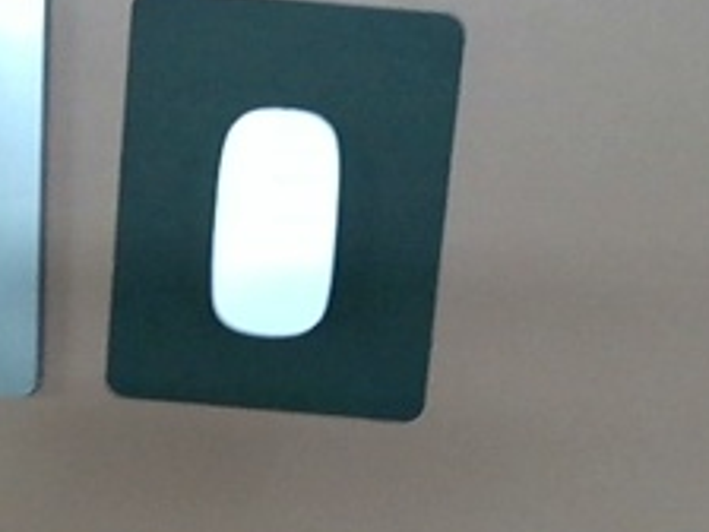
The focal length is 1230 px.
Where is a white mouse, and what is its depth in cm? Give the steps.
Position in the image: (280, 159)
Edge pixels: (268, 338), (282, 110)
Apparent size = sqrt((282 - 268)^2 + (338 - 110)^2) = 228 px
Physical size: about 11.5 cm
Distance from the camera = focal length * physical size / apparent size = 1230 * 11.5 / 228 = 62.0 cm
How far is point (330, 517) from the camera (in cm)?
63.8
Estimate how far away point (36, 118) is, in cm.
60.0
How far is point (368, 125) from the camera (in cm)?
60.6
